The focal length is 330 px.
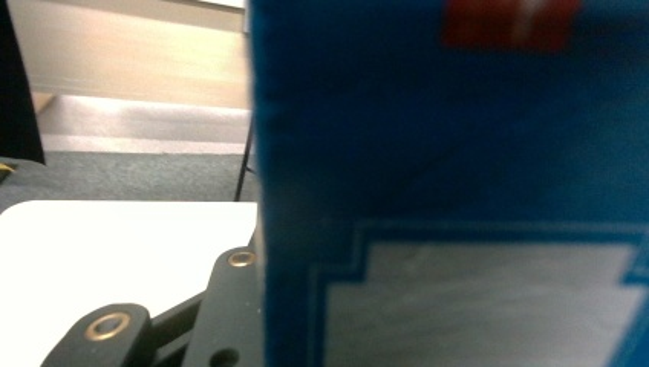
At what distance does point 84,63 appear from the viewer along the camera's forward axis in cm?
124.7

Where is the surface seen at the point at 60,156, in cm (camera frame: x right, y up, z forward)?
(-111.1, 11.4, 138.2)

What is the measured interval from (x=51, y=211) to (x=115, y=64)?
115.3cm

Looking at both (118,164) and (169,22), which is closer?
(169,22)

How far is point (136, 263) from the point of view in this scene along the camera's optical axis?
349 mm

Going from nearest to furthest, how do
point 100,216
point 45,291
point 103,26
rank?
point 45,291, point 100,216, point 103,26

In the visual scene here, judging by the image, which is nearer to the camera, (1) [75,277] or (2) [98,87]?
(1) [75,277]

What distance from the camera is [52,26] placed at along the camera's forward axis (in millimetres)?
1142

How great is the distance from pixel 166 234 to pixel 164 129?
1381 millimetres

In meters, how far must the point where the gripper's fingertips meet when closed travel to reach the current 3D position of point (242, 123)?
1.67

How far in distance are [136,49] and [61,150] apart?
1.852 ft

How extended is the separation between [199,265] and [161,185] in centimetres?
115.9

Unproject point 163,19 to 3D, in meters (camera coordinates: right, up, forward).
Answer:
(-0.607, 0.617, 1.234)

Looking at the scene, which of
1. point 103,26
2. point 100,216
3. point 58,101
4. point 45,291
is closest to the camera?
point 45,291

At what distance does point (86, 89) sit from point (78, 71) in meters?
0.08

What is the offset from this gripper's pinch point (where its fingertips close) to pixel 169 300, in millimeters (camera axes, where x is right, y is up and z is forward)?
(-164, -108, 214)

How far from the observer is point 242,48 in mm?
1400

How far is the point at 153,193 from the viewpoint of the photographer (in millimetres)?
1339

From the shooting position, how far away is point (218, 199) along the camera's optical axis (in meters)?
1.39

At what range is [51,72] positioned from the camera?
123.2cm

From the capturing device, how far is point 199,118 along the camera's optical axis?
1.62 meters

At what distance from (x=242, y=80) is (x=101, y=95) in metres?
0.57

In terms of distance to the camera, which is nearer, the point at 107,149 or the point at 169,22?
the point at 169,22

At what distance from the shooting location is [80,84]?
4.247 feet

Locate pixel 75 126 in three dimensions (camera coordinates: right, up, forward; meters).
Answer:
(-1.103, 0.255, 1.456)

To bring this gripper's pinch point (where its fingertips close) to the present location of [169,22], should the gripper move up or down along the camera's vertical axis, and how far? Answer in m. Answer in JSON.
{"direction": "up", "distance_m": 0.619}
